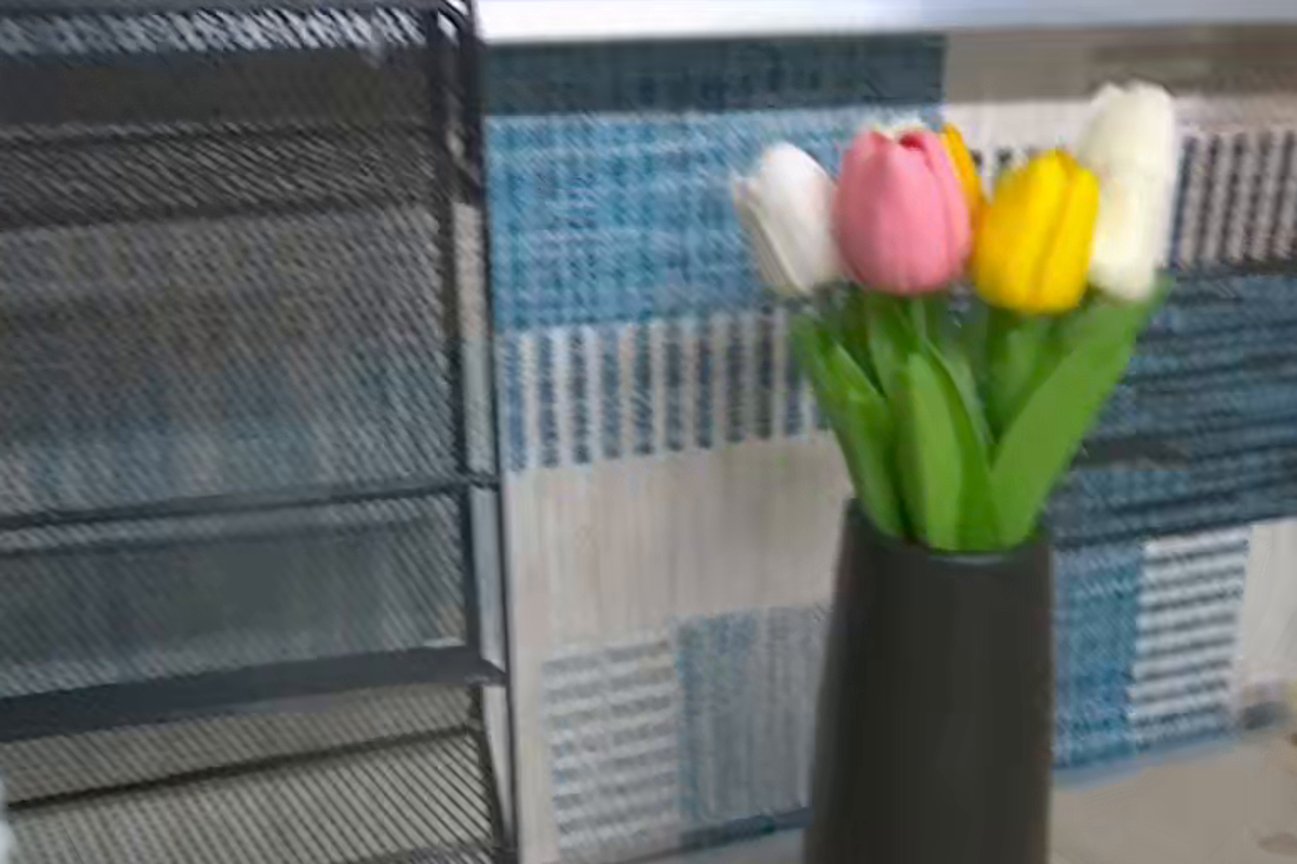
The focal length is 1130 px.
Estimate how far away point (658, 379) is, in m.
0.519
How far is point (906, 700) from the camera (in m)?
0.374
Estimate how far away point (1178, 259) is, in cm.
57.5
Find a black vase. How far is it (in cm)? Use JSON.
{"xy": [935, 683], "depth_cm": 37.0}
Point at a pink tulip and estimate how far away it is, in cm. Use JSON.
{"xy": [901, 222], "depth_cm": 31.8}
